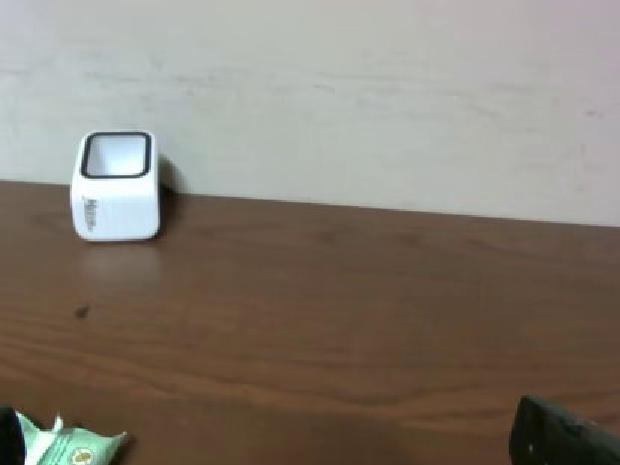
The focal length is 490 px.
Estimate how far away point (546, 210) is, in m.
0.581
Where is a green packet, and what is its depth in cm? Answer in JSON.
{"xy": [69, 453], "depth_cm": 25.5}
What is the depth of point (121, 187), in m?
0.486
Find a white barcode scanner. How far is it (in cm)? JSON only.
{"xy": [115, 184], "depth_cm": 48.7}
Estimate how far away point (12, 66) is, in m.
0.584
